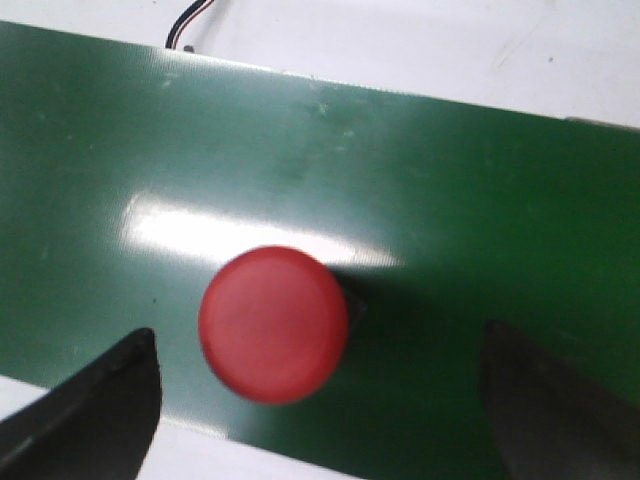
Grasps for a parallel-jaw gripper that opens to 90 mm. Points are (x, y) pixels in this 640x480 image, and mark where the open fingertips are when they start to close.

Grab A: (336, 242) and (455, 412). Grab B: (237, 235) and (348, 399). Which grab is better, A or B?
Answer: B

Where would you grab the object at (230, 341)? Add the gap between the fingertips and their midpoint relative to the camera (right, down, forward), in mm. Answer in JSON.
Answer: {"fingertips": [[255, 221], [325, 419]], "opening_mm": 62, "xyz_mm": [-8, 27, 149]}

